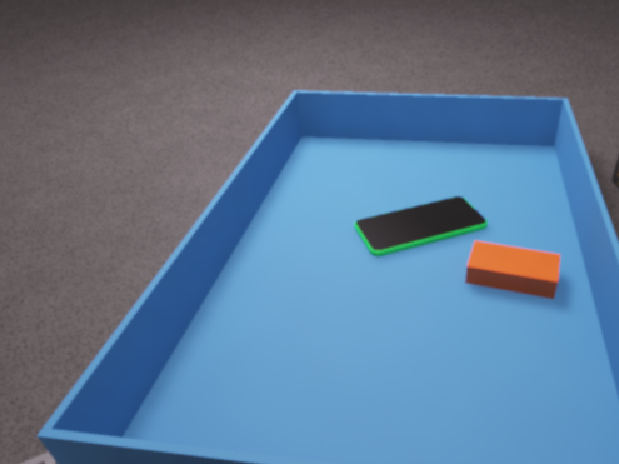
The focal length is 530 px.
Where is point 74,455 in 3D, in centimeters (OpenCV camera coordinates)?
(-15.0, 14.6, 35.6)

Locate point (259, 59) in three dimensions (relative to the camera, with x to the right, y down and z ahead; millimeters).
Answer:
(-103, -380, 1211)

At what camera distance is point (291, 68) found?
1.145m

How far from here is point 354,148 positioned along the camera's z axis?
0.805 m

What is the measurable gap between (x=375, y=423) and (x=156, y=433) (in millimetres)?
173

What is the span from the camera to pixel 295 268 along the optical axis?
0.578 metres

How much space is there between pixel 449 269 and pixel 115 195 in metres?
0.467

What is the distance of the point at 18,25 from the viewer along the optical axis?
1.614 meters

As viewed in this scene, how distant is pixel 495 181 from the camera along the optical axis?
68.5 centimetres

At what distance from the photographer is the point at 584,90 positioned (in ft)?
3.023

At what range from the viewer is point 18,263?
2.124 ft

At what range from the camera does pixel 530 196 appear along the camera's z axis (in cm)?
64.6

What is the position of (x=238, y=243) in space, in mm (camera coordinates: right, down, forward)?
(-80, 14, 628)

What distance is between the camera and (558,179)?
2.212ft
